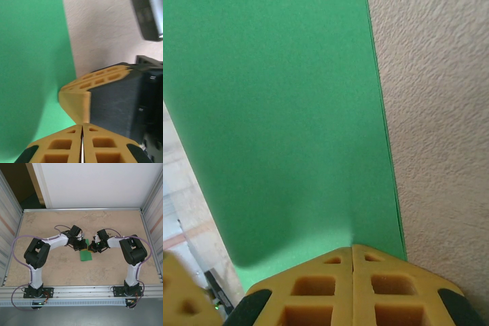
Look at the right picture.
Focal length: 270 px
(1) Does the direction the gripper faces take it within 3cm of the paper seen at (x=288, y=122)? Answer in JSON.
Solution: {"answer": false}
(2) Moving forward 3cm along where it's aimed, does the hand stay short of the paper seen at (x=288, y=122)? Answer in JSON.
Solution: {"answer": false}
